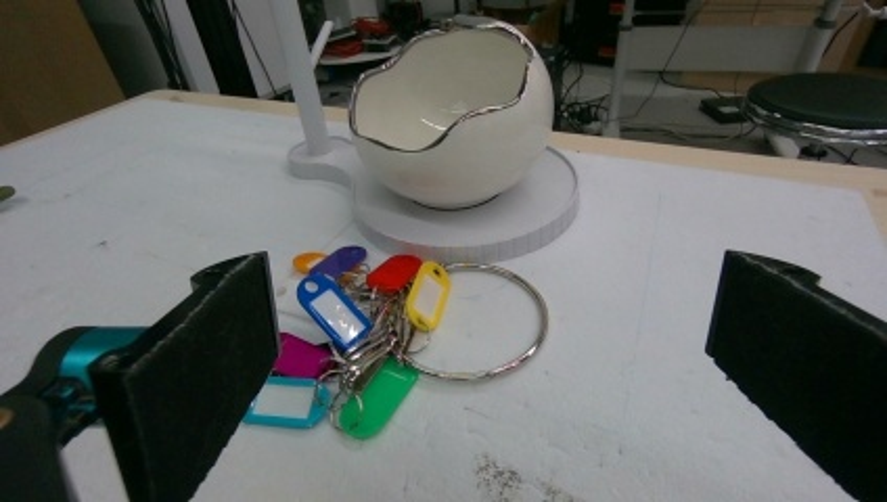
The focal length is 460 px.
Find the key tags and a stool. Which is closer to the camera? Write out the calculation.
Key tags: at (348, 337), depth ≈ 22.9 cm
Stool: at (827, 99), depth ≈ 89.3 cm
Compare the depths: 22.9 < 89.3
Closer: key tags
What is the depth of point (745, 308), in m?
0.08
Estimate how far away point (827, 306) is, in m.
0.07
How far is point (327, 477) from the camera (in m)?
0.18
